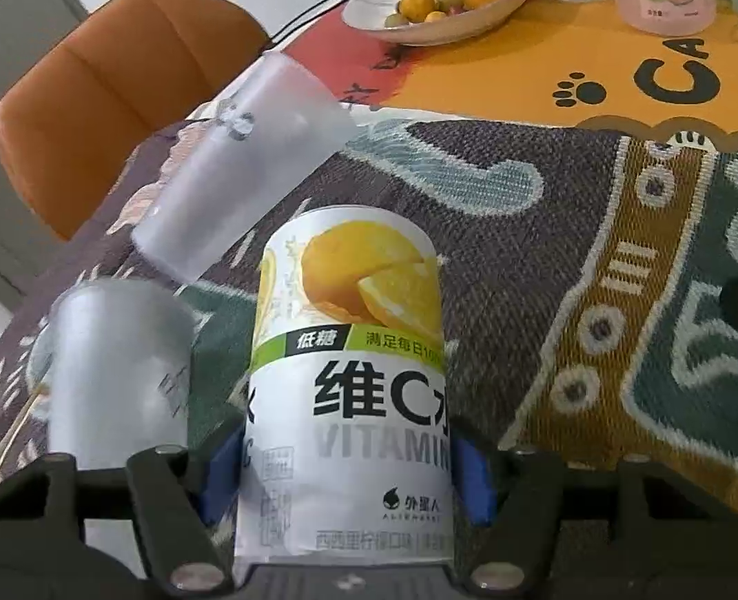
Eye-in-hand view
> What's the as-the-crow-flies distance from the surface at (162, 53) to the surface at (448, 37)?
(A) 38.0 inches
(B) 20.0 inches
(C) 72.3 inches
(B)
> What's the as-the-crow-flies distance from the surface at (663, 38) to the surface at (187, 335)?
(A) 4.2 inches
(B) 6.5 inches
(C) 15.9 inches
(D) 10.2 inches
(C)
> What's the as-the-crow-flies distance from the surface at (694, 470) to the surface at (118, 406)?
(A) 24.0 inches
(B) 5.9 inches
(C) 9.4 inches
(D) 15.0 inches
(C)
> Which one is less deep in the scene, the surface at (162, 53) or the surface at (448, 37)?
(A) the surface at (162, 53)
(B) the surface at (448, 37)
(B)
